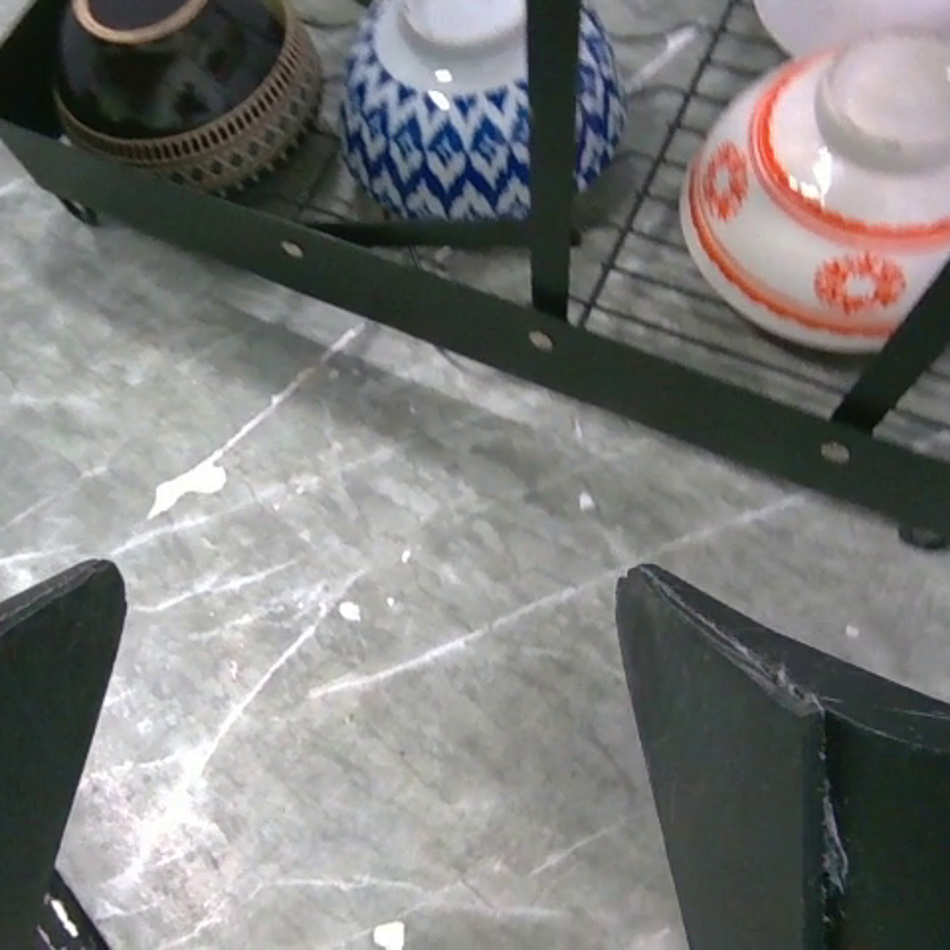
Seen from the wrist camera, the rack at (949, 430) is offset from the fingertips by 0.199 m to the right.
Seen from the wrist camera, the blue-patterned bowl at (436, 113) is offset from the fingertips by 0.017 m to the right.
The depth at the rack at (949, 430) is 0.302 m.
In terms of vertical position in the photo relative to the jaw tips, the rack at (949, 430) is further up.
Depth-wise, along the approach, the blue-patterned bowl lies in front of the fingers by 0.210 m.
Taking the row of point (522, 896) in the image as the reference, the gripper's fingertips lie above it.
